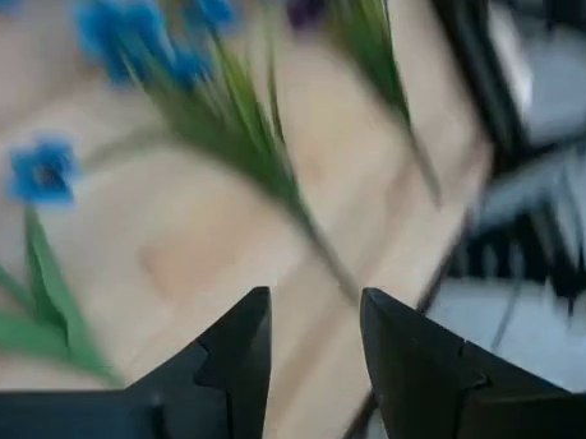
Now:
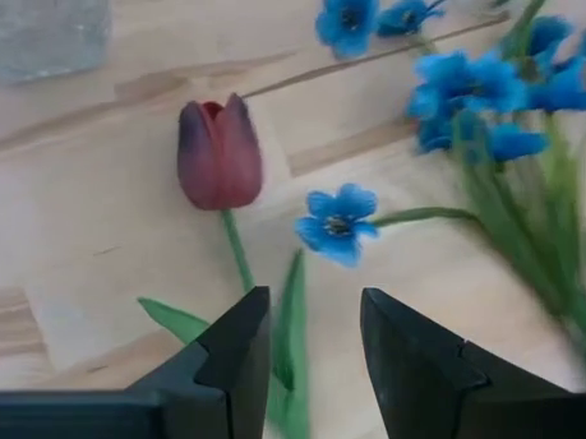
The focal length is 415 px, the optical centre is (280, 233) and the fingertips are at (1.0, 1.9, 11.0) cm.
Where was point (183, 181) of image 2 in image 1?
out of view
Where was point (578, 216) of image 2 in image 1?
[260, 110]
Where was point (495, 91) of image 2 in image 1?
[142, 21]
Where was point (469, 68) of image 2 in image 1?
[115, 8]
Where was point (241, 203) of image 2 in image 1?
out of view
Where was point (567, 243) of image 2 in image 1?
[257, 134]
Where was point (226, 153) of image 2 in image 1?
out of view
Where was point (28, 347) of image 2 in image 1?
out of view
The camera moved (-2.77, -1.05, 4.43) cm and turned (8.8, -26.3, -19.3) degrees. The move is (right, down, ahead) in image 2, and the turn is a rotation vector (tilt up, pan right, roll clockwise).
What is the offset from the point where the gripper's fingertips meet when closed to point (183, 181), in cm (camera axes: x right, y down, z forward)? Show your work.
Same point in image 1: out of view, so can't triangulate
Estimated depth ≈ 16.3 cm
Right of the camera = (x - centre x) · depth / focal length = (183 - 280) · 16.3 / 415 = -3.8 cm
Down from the camera = (y - centre y) · depth / focal length = (181 - 233) · 16.3 / 415 = -2.0 cm
From the fingertips = (right, down, depth) - fingertips = (-3.8, -2.0, 16.3) - (1.0, 1.9, 11.0) = (-4.8, -3.9, 5.3) cm
Between the fingers? no
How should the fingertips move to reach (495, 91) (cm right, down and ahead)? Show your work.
Same point in image 1: (142, 21)
Lens distortion: small
Corrected for the turn = (142, 21) rotated by (-8.8, 26.3, 19.3) degrees = (399, 97)
Parallax in x = 399 - 495 = -96 px
Pixels from centre = 399 - 280 = 119 px
Depth = (focal length · move right - pixels from centre · move ahead) / parallax = (415 · (-2.77) - 119 · 4.43) / (-96) = (-1149.55 - 527.17) / (-96) = -1676.72 / (-96) = 17.5 cm
Right of the camera ≈ 9.2 cm
Down from the camera ≈ -6.1 cm
From the fingertips = (right, down, depth) - fingertips = (9.2, -6.1, 17.5) - (1.0, 1.9, 11.0) = (8.2, -8.0, 6.5) cm
Between the fingers? no
